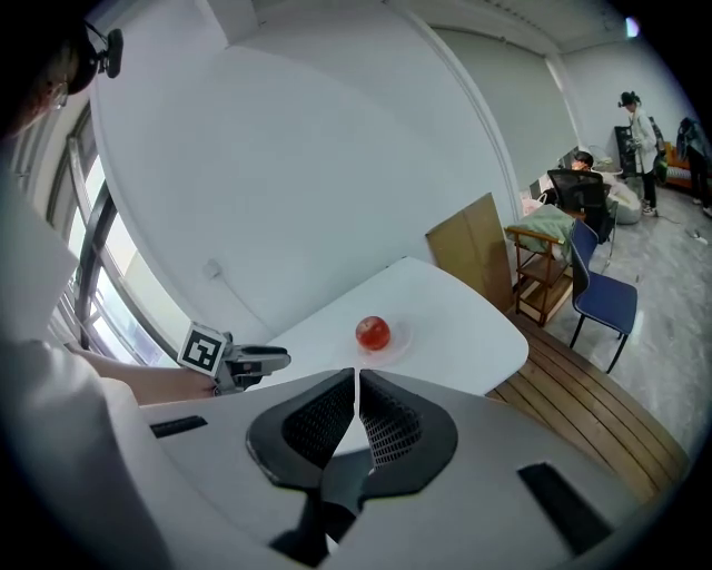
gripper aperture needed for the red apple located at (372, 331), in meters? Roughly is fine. Roughly 0.08 m
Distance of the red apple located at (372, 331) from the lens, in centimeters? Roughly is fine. Roughly 36 cm
